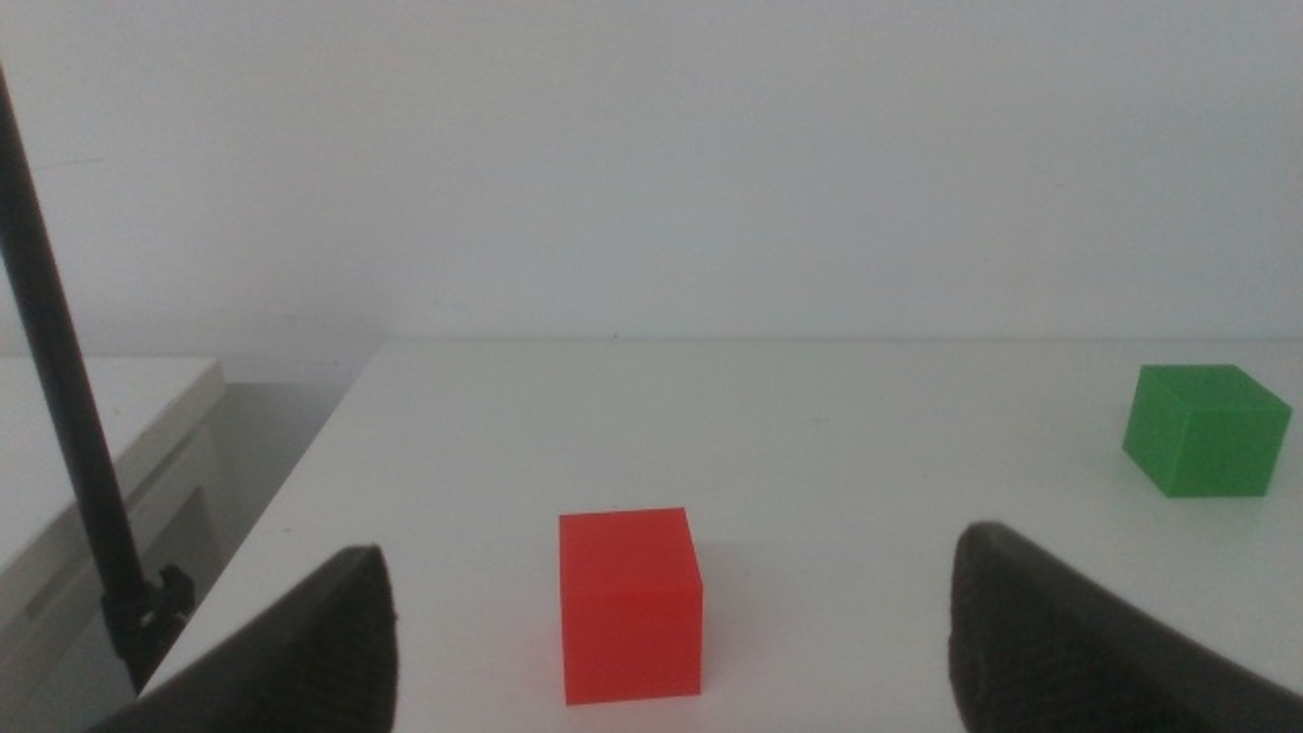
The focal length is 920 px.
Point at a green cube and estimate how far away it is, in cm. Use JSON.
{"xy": [1206, 430], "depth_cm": 46.5}
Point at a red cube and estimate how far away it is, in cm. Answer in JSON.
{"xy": [634, 603], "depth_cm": 33.6}
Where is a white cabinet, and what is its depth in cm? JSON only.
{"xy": [155, 408], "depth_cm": 58.4}
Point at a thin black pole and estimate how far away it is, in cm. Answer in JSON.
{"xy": [62, 367], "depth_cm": 43.9}
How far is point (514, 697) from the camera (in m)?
0.36
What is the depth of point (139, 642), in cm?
49.6
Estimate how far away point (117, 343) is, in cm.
67.0
